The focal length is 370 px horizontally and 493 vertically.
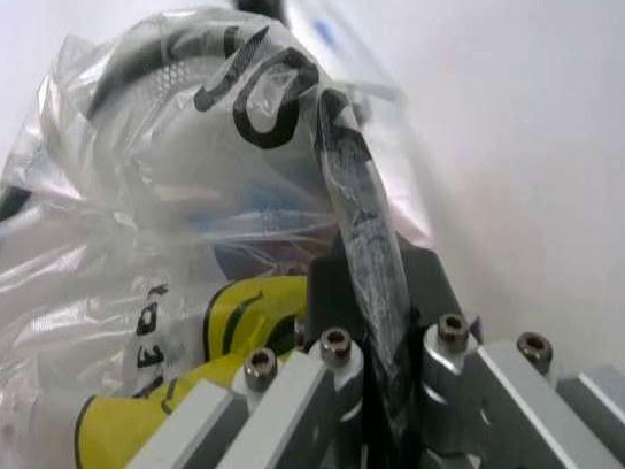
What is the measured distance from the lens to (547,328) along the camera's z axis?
1.287ft

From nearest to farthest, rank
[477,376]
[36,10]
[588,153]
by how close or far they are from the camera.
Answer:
[477,376] → [588,153] → [36,10]

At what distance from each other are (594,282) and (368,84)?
0.282 m

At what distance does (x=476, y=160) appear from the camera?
390mm

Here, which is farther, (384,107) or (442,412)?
(384,107)

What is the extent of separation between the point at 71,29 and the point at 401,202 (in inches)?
18.54

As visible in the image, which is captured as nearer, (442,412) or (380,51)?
(442,412)

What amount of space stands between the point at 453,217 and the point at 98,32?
18.97 inches

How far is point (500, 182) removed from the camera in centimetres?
38.6

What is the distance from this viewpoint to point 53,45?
520mm

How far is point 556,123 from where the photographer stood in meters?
0.366

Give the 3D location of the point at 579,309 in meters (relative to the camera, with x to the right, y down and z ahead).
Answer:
(0.283, 0.060, 0.382)

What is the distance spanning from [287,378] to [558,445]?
1.93 inches

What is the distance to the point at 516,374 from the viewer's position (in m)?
0.073

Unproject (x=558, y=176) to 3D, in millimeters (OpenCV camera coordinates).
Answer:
(252, -44, 372)

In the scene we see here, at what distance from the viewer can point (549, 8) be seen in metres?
0.355

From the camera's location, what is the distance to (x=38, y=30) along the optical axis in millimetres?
524

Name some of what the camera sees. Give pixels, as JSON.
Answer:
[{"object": "bag", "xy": [361, 215]}]
